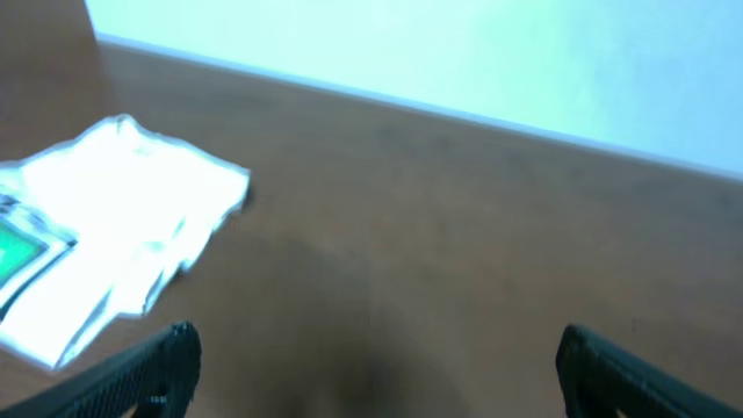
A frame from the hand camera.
The fingertips would come level with the cloth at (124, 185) after a forward move of 24.4 centimeters.
Relative to the jaws, the side-to-side position of the cloth is 22.8 centimeters left.
